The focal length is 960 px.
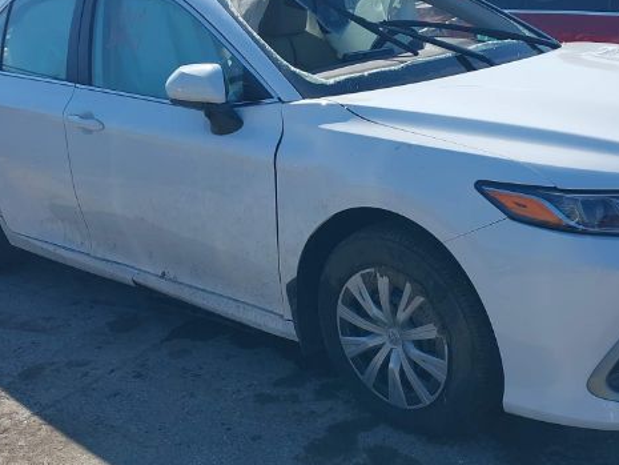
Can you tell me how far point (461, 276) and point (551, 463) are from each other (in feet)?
2.41

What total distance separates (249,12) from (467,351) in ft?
5.75

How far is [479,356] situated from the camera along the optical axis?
3.16 meters

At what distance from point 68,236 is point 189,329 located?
77 cm

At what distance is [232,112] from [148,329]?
1.45 m

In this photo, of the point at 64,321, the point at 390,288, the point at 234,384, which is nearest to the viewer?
the point at 390,288

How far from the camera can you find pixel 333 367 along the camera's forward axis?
382 cm

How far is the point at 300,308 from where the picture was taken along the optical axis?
3.75 metres

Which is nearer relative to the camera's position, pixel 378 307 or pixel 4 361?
pixel 378 307

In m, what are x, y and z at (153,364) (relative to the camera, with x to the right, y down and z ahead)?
(-0.69, 0.59, 4.38)

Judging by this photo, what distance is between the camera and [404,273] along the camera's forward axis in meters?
3.29

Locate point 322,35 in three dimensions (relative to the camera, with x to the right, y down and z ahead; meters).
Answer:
(0.06, -0.85, 4.14)

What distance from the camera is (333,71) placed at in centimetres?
392

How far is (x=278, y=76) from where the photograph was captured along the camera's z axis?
3766mm

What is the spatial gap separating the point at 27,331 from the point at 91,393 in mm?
927

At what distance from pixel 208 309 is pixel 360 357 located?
32.9 inches

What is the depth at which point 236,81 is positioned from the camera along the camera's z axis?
3873mm

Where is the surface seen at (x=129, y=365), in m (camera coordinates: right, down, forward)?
(-0.80, 0.59, 4.39)

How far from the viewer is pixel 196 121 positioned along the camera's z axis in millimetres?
3949

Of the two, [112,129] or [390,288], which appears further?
[112,129]

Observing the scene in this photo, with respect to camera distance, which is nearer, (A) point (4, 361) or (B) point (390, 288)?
(B) point (390, 288)

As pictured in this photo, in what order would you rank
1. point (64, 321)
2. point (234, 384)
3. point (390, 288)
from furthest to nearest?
point (64, 321)
point (234, 384)
point (390, 288)

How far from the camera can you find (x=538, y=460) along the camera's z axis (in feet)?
10.8
